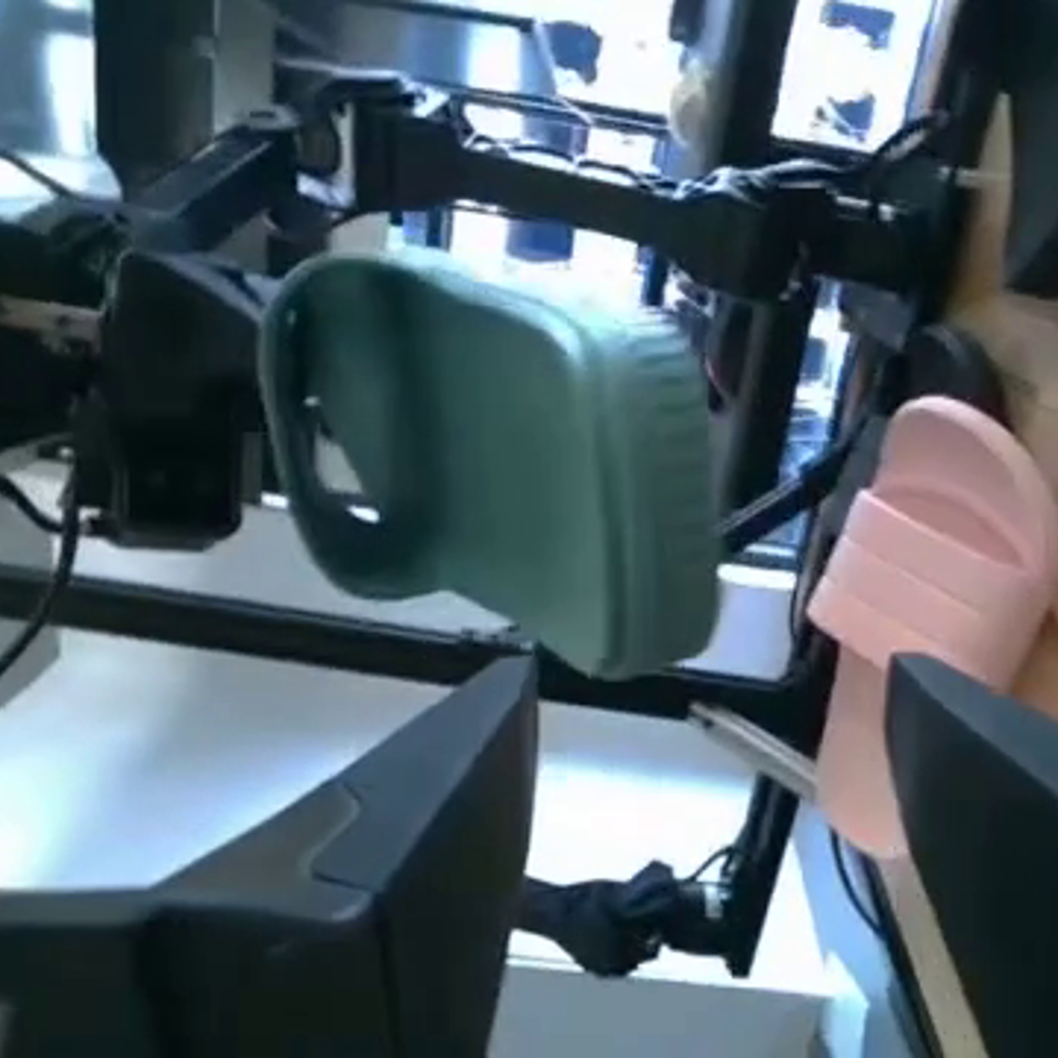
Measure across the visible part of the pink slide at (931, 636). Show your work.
Actual size ~ 9.9 cm
Edges: (819, 582), (1012, 675)
Size in the image = sqrt((1012 - 819)**2 + (675 - 582)**2) = 214 px
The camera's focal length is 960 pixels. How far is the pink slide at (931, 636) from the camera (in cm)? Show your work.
Depth = focal length * actual size / size in the image = 960 * 9.9 / 214 = 44.4 cm
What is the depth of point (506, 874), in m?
0.088
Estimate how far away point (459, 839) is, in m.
0.073
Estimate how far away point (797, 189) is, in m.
0.622
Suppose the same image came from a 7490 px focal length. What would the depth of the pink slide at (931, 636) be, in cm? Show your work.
Depth = focal length * actual size / size in the image = 7490 * 9.9 / 214 = 346.5 cm
